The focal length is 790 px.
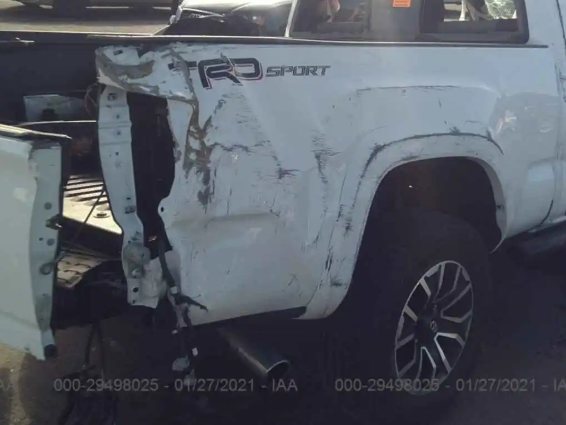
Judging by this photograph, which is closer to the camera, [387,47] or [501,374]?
[387,47]

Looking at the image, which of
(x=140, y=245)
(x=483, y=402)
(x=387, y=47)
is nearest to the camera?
(x=140, y=245)

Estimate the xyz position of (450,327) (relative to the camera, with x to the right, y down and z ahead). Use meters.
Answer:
(0.70, 0.48, 3.30)

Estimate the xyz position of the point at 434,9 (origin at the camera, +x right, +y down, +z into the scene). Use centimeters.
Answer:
(83, -111, 426)

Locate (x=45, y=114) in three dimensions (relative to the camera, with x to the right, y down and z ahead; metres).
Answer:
(-1.11, -0.46, 3.75)

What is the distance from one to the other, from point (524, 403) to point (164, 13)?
51.4ft

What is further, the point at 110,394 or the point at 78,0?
the point at 78,0

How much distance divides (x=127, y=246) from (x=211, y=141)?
402mm

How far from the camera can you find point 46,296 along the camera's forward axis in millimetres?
2365

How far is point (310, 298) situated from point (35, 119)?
5.71 ft

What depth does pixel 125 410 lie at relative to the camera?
3.42 m

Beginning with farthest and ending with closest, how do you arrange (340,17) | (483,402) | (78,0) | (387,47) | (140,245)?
(78,0) → (340,17) → (483,402) → (387,47) → (140,245)

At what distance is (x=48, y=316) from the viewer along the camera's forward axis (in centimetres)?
238

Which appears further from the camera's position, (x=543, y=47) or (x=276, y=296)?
(x=543, y=47)

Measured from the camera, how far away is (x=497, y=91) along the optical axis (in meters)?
3.27

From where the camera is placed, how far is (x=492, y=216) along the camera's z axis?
3498 millimetres

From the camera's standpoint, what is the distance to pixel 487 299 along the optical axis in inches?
135

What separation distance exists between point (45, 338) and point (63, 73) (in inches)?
69.2

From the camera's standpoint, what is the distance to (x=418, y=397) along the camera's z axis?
316 centimetres

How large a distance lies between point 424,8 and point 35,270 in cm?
273

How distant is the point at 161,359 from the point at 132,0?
1359 centimetres

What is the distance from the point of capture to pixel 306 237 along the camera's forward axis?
2632mm

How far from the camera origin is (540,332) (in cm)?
424
